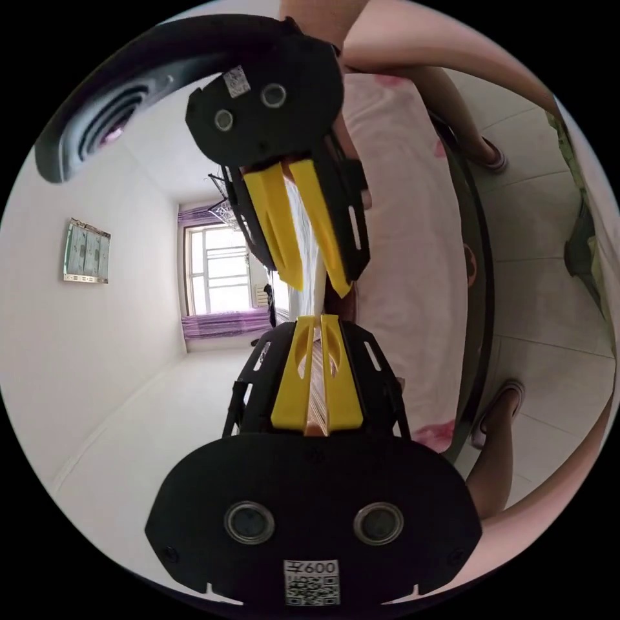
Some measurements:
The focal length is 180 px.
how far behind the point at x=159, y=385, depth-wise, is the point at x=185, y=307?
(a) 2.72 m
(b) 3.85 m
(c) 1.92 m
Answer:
c
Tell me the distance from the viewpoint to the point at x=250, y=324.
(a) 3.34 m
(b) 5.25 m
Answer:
b
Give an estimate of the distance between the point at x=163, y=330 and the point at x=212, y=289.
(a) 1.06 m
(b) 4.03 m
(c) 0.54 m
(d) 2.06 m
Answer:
d
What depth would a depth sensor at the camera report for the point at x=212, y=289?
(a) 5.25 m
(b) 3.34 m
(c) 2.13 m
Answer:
a
